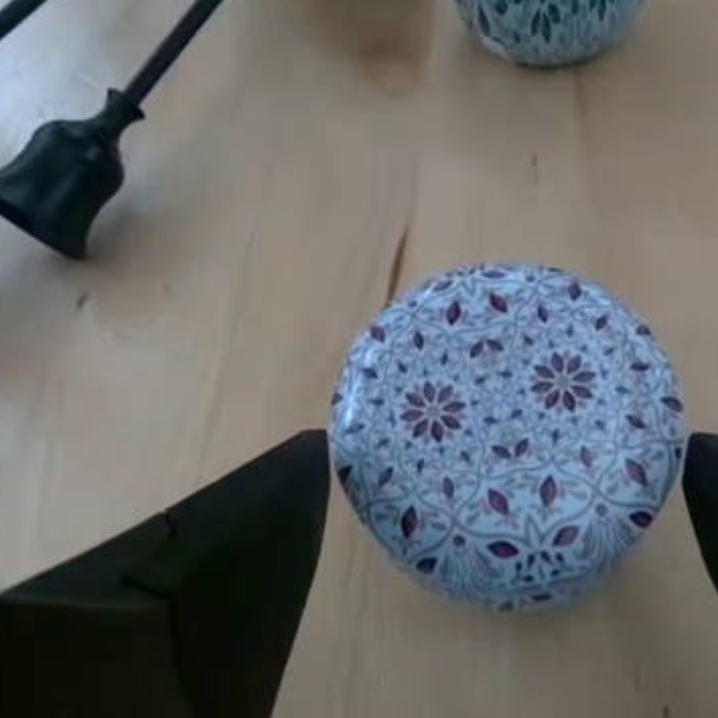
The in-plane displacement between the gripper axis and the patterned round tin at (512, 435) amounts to 0.1 inches left and 0.4 inches up.
